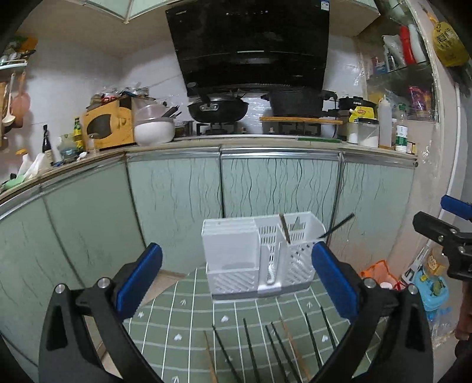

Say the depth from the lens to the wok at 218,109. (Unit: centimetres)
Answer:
Around 77 cm
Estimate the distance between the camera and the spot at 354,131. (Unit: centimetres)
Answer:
Around 65 cm
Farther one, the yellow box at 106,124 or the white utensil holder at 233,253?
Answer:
The yellow box
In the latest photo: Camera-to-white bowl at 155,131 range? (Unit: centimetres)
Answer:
Around 66 cm
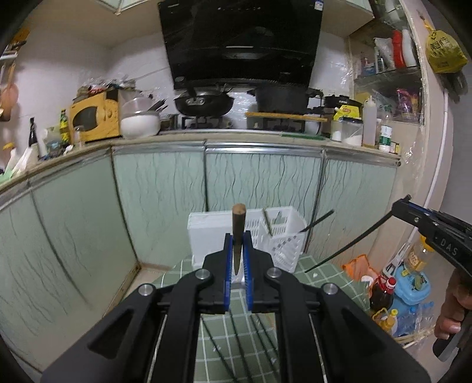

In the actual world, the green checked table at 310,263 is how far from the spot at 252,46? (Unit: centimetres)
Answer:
Around 109 cm
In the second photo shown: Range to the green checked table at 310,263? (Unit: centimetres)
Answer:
Around 49 cm
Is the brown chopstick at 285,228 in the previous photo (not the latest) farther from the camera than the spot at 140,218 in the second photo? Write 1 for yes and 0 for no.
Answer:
0
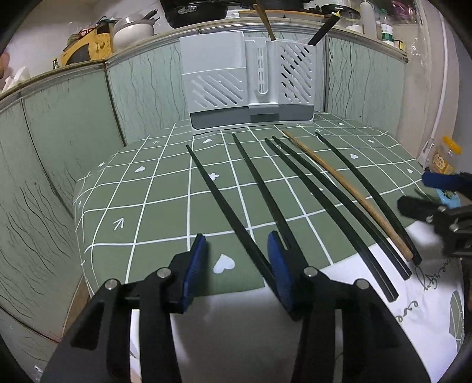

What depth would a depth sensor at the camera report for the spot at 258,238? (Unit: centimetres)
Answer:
Around 13 cm
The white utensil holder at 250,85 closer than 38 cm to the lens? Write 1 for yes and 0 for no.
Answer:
1
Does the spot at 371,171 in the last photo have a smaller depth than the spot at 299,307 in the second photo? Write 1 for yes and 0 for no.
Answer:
0
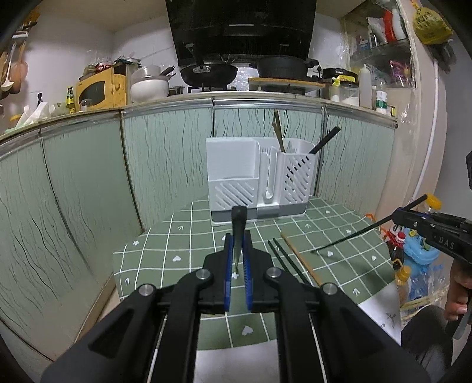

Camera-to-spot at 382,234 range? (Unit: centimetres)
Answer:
Around 60 cm
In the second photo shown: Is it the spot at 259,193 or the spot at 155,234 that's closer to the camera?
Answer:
The spot at 259,193
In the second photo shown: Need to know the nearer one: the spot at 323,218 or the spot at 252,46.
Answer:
The spot at 323,218
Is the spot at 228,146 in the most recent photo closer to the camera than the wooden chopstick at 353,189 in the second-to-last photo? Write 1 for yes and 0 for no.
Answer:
0
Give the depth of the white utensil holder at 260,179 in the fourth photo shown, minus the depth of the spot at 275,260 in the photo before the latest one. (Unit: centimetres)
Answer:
29 cm
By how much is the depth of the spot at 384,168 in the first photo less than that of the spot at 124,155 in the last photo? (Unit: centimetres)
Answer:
21 cm
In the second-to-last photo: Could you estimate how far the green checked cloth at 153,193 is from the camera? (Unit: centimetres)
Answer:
Around 18 cm
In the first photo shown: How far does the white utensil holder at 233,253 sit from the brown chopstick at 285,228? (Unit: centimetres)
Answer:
Around 11 cm
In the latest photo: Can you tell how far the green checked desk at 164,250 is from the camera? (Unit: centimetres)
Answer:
Around 32 cm
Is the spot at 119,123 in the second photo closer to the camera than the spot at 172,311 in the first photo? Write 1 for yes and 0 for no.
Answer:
0
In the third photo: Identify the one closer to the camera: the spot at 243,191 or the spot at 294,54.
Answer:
The spot at 243,191
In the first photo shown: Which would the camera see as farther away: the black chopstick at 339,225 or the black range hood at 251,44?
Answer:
The black range hood
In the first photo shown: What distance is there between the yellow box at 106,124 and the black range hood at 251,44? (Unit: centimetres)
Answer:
Around 96 cm
